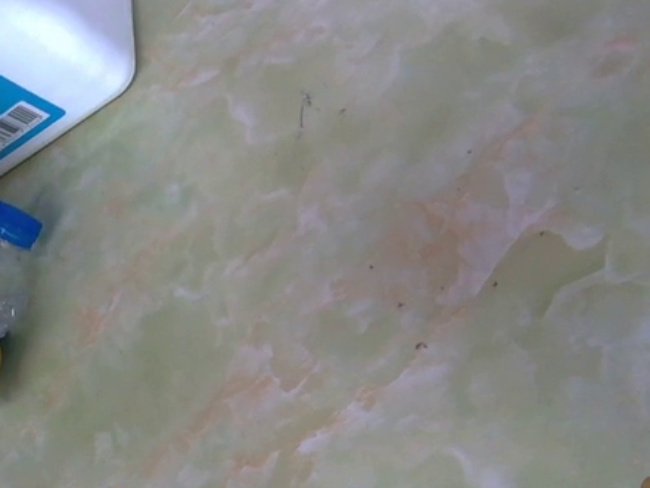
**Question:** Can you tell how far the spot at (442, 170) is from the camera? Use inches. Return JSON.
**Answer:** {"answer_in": 9.6}

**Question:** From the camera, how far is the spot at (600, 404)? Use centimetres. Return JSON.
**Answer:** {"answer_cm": 18.5}

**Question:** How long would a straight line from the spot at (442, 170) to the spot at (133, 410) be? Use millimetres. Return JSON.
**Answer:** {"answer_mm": 192}

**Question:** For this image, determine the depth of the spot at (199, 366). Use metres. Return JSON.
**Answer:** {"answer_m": 0.275}

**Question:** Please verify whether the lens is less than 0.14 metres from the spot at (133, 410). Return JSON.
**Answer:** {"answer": false}

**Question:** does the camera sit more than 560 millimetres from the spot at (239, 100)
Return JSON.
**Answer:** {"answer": false}

